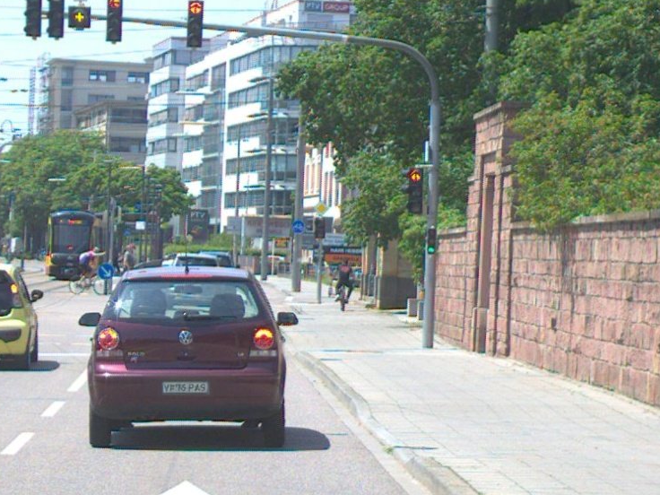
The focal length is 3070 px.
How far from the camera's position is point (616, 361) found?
35.7 meters

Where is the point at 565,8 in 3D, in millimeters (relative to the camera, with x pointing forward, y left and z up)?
(65487, -4994, 5037)

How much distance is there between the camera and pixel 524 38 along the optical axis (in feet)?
208

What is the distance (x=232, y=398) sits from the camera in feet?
79.5

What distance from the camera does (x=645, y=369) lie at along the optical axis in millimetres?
33225

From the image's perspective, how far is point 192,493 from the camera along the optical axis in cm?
1949

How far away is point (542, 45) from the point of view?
5895cm

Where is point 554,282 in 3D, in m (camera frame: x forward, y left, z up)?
(42.70, -3.11, -0.49)

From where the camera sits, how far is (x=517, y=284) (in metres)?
47.1

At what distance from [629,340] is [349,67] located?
3084cm

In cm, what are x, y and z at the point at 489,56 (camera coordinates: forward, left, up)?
(6395, -329, 395)

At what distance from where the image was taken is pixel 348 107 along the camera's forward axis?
66.9 metres

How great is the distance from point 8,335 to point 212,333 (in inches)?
671

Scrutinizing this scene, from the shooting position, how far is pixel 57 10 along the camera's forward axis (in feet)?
173

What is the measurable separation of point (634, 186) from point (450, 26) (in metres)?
26.9

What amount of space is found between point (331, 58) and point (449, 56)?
38.3 feet

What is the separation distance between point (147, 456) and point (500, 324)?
27454 mm

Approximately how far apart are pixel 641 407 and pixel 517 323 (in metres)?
16.9
